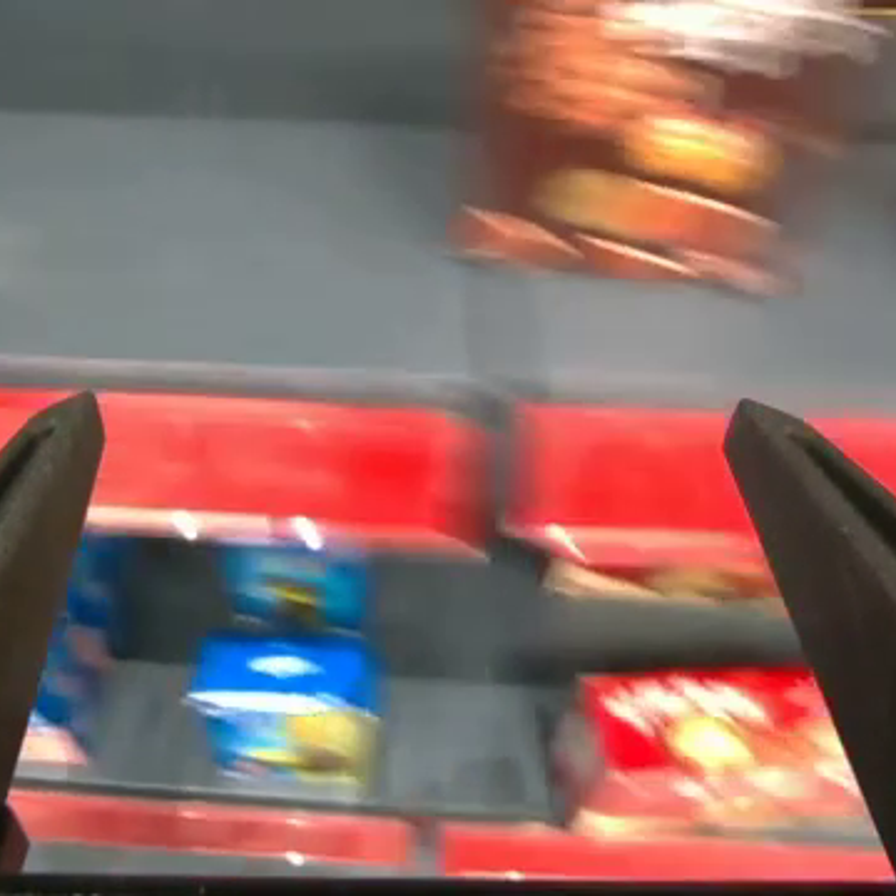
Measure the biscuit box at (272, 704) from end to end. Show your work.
True size ~ 10.0 cm
Edge pixels: (187, 698), (376, 712)
Size in the image = sqrt((376 - 187)**2 + (712 - 698)**2) = 190 px
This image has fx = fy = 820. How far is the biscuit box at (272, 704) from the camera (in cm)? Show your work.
Depth = focal length * true size / size in the image = 820 * 10.0 / 190 = 43.2 cm
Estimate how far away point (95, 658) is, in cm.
50.1
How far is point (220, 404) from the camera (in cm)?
22.4
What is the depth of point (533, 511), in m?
0.23
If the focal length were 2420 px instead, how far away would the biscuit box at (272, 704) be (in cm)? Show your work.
Depth = focal length * true size / size in the image = 2420 * 10.0 / 190 = 127.4 cm
